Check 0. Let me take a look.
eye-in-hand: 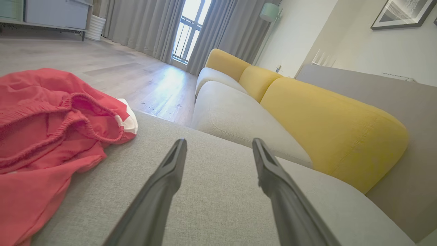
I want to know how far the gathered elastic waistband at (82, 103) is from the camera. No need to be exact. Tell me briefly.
The camera is 9 in from the gathered elastic waistband at (82, 103).
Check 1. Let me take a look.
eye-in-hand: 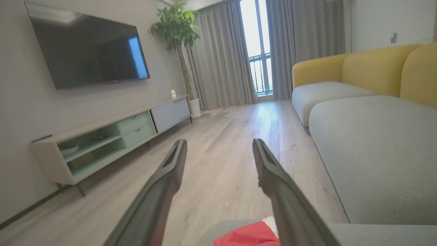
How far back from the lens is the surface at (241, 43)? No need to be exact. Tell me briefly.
Looks like 130 in.
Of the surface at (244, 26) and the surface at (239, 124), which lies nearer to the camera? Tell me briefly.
Pretty sure it's the surface at (239, 124).
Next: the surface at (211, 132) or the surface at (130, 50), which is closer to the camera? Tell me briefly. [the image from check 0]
That would be the surface at (211, 132).
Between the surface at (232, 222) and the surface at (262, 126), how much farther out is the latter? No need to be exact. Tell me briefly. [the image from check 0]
23 in behind.
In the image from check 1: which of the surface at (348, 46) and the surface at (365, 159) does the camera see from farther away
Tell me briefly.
Looks like the surface at (348, 46).
